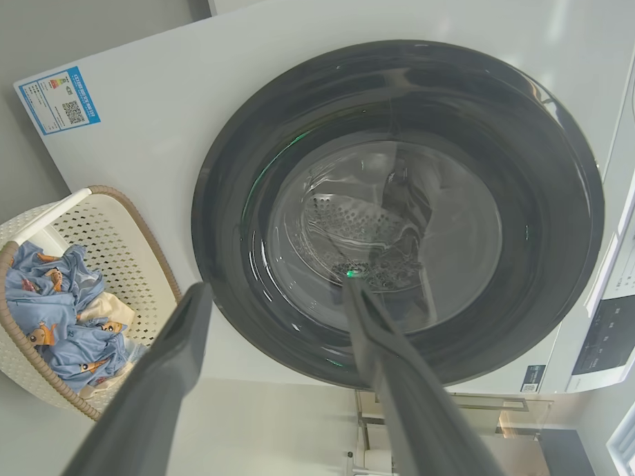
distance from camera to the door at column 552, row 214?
376 millimeters

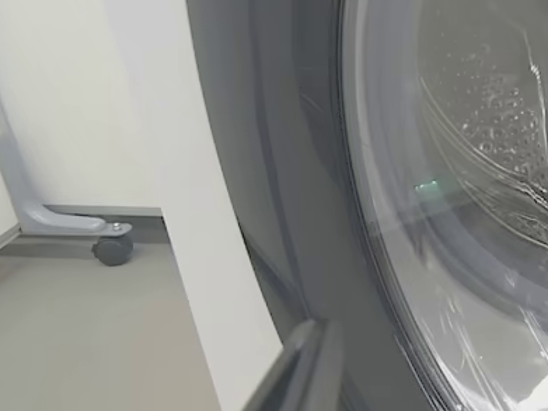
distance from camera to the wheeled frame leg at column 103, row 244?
1194 millimeters

